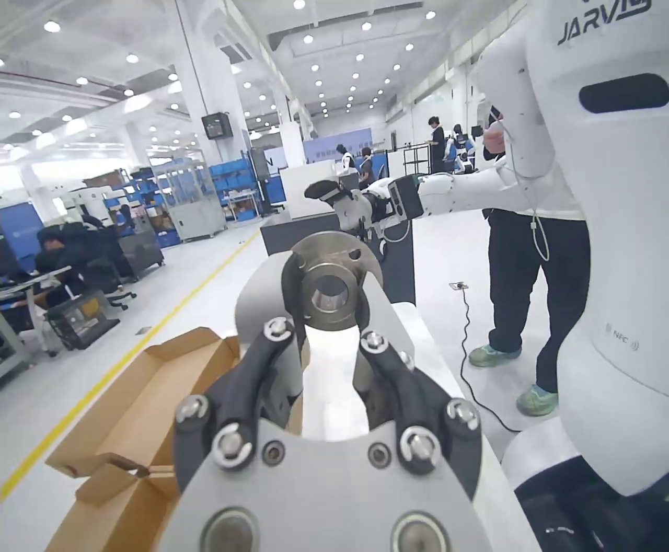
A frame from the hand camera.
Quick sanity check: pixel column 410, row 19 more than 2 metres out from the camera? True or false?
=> True
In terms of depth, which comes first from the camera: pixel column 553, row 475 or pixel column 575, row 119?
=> Pixel column 575, row 119
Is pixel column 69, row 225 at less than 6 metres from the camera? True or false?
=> True
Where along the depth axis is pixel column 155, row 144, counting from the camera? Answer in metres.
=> Around 6.19 metres
